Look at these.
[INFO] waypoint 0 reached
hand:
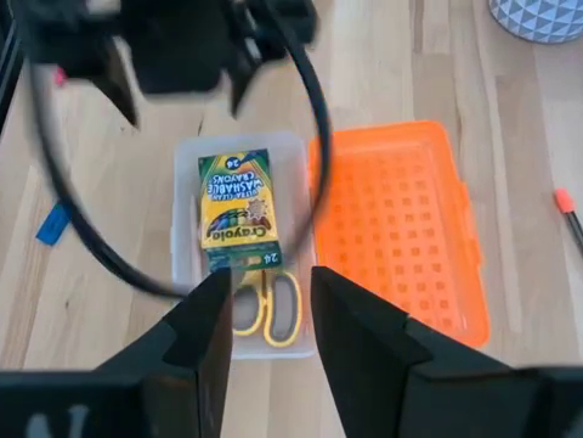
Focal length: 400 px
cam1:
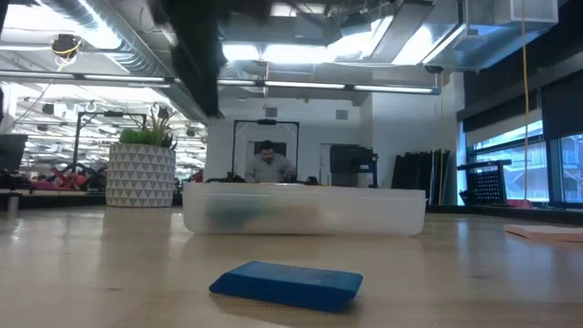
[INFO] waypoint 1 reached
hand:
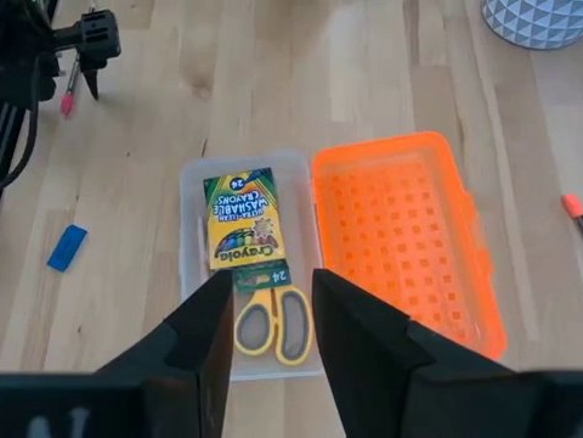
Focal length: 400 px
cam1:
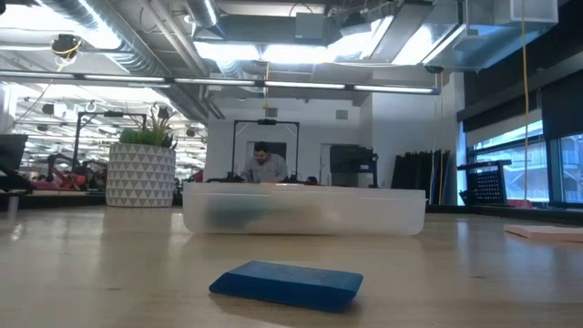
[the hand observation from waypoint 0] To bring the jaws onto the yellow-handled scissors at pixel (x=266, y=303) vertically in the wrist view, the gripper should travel 150 millimeters down.
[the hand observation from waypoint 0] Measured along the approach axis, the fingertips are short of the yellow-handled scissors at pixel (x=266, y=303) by 225 millimeters.
